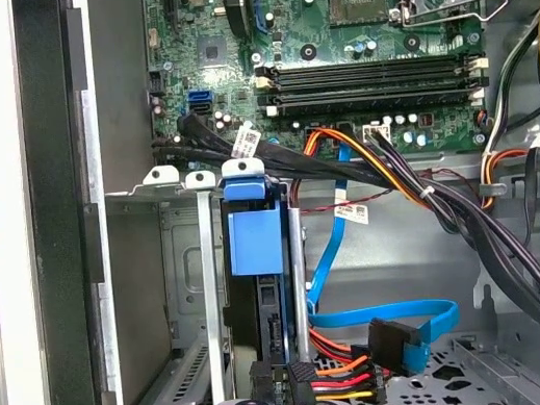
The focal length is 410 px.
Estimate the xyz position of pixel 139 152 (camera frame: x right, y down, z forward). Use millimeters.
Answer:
(-85, -33, 269)

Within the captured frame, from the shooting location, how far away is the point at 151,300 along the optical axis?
27.9 cm

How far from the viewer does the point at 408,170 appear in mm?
257

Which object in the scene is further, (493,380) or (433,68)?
(433,68)

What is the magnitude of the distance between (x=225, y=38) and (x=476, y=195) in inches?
8.68

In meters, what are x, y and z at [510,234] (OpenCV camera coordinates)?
(0.136, 0.018, 0.236)

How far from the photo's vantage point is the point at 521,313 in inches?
11.11

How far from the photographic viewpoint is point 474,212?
0.785 feet

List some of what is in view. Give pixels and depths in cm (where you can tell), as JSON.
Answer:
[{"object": "drive cage", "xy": [183, 279], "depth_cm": 32.6}, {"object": "disk", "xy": [257, 242], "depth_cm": 17.0}, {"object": "blue data cable", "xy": [381, 310]}]

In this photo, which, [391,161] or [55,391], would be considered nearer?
[55,391]

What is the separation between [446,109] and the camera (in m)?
0.309

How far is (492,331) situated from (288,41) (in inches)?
10.74

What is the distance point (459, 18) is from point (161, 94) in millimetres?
221

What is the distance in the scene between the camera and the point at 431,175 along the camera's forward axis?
0.316 meters

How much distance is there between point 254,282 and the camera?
6.89 inches

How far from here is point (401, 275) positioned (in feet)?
1.074

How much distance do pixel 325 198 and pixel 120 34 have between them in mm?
184
